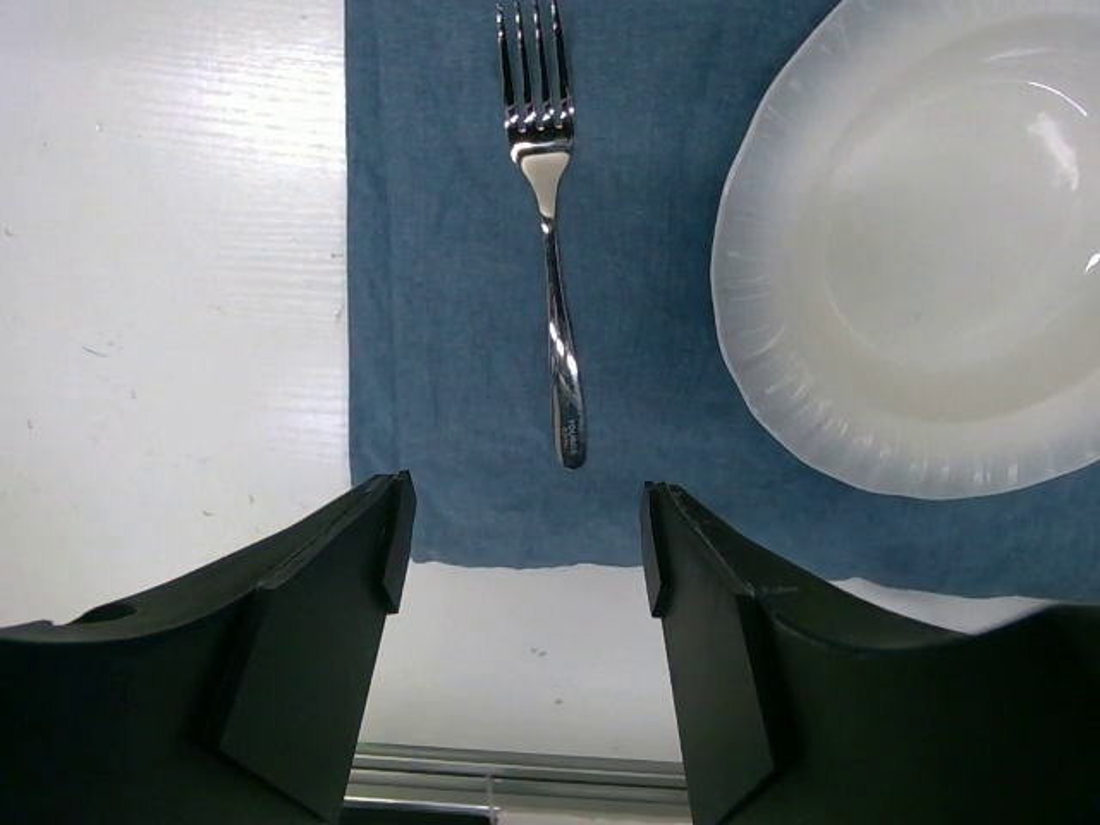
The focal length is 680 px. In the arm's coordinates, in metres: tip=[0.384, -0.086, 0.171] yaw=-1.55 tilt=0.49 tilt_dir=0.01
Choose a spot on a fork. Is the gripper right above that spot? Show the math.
Fork: at (540, 133)
Spot straight below the gripper: (536, 321)
Offset right in the image ≈ 0.002 m
Offset up in the image ≈ 0.075 m
Image right, in the arm's axes = (cos(yaw), sin(yaw)) = (cos(-1.55), sin(-1.55)) = (0.021, -1.000)
Image up, in the arm's axes = (-sin(yaw), cos(yaw)) = (1.000, 0.021)
Move = offset right × image right + offset up × image up = 0.002 × (0.021, -1.000) + 0.075 × (1.000, 0.021) = (0.075, 0.000) m
New position = tip + move = (0.384, -0.086) + (0.075, 0.000) = (0.459, -0.086) m
Distance to move = √(0.075² + 0.000²) = 0.075 m
Lined up (within 0.02 m)? 0.075 ≥ 0.02, so no
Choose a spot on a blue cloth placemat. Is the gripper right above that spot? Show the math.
Blue cloth placemat: at (674, 76)
Spot straight below the gripper: (536, 321)
Offset right in the image ≈ 0.051 m
Offset up in the image ≈ 0.094 m
Image right, in the arm's axes = (cos(yaw), sin(yaw)) = (cos(-1.55), sin(-1.55)) = (0.021, -1.000)
Image up, in the arm's axes = (-sin(yaw), cos(yaw)) = (1.000, 0.021)
Move = offset right × image right + offset up × image up = 0.051 × (0.021, -1.000) + 0.094 × (1.000, 0.021) = (0.095, -0.049) m
New position = tip + move = (0.384, -0.086) + (0.095, -0.049) = (0.479, -0.135) m
Distance to move = √(0.095² + (-0.049)²) = 0.107 m
Lined up (within 0.02 m)? 0.107 ≥ 0.02, so no
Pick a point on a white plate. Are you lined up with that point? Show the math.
White plate: at (906, 265)
Spot straight below the gripper: (536, 321)
Offset right in the image ≈ 0.151 m
Offset up in the image ≈ 0.026 m
Image right, in the arm's axes = (cos(yaw), sin(yaw)) = (cos(-1.55), sin(-1.55)) = (0.021, -1.000)
Image up, in the arm's axes = (-sin(yaw), cos(yaw)) = (1.000, 0.021)
Move = offset right × image right + offset up × image up = 0.151 × (0.021, -1.000) + 0.026 × (1.000, 0.021) = (0.029, -0.150) m
New position = tip + move = (0.384, -0.086) + (0.029, -0.150) = (0.413, -0.236) m
Distance to move = √(0.029² + (-0.150)²) = 0.153 m
Lined up (within 0.02 m)? 0.153 ≥ 0.02, so no
